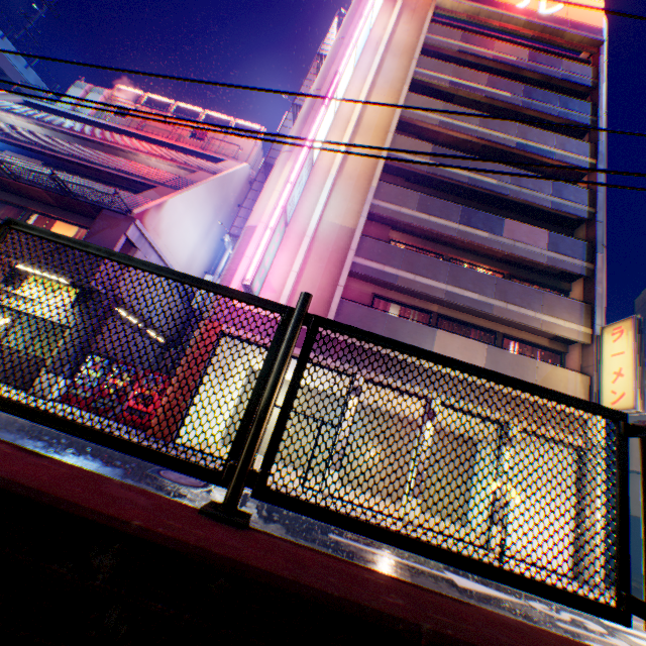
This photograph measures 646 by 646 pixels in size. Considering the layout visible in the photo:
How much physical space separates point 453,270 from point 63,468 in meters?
14.1

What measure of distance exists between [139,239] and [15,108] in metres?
16.6

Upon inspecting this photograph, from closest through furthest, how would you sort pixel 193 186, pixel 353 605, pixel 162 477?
pixel 353 605, pixel 162 477, pixel 193 186

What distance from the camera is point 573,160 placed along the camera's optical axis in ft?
53.1

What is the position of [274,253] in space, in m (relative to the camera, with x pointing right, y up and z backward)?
(-1.94, 2.74, -12.81)

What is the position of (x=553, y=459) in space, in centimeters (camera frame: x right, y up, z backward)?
(915, -543, -1281)

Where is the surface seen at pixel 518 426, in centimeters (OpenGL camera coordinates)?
(693, -367, -1145)

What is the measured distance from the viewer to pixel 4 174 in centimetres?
1261

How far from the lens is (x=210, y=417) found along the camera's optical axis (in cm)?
1455

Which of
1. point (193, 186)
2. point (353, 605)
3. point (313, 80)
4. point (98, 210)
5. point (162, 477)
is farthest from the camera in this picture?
point (313, 80)

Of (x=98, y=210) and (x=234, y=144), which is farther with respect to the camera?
(x=234, y=144)

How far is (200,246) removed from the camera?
1862 centimetres

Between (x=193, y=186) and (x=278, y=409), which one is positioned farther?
(x=278, y=409)

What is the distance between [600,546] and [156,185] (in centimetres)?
2294

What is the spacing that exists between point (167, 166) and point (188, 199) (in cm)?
543

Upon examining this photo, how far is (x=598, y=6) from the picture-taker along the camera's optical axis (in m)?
21.0

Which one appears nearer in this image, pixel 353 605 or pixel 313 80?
pixel 353 605

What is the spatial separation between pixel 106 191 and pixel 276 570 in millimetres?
16993

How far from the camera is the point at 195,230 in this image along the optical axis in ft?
57.5

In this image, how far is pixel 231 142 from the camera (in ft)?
77.0

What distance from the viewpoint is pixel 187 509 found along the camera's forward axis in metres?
1.56

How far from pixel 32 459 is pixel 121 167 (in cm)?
1934

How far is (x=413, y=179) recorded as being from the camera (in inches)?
653
